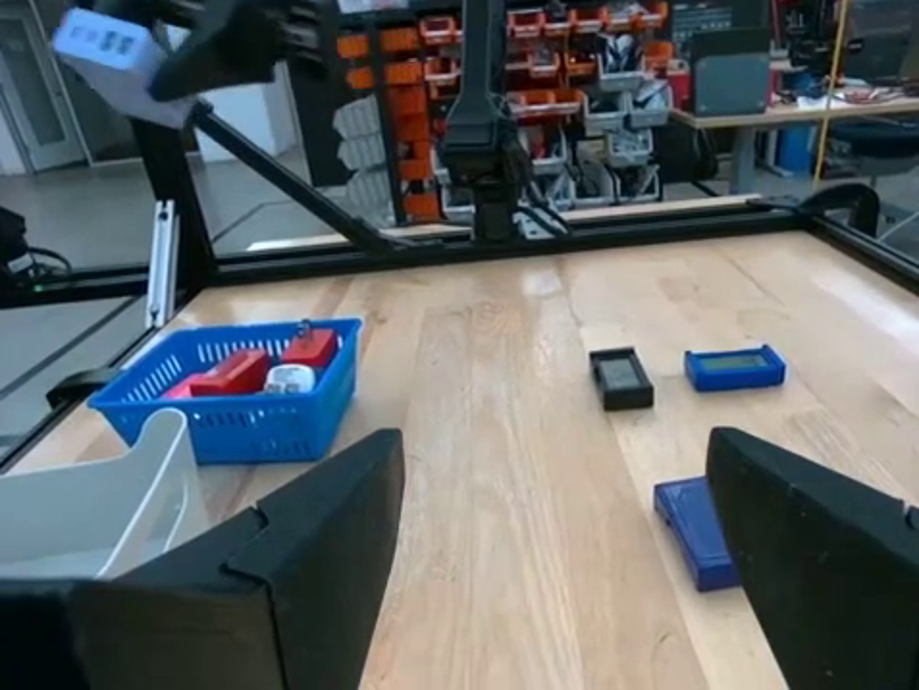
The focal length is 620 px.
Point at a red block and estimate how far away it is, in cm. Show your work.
Location: (313, 349)
Edge pixels: (286, 349), (336, 349)
Size in pixels = 336 - 286 = 50 px
Physical size ≈ 3.3 cm
Depth = focal length · physical size / size in pixels = 620 · 3.3 / 50 = 40.9 cm
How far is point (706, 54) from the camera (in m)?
2.056
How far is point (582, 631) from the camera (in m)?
0.268
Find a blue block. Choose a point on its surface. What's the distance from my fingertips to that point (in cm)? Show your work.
Where the fingertips would meet: pixel (556, 449), depth ≈ 10.9 cm
Blue block: pixel (681, 496), depth ≈ 31.4 cm
Ahead = object depth - fingertip depth = 31.4 - 10.9 = 20.5 cm
Right of the fingertips ≈ 8.3 cm
Down from the fingertips ≈ 5.9 cm
Distance = √(ahead² + right² + down²) = √(20.5² + 8.3² + 5.9²) = 22.9 cm
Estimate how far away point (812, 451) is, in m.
0.362
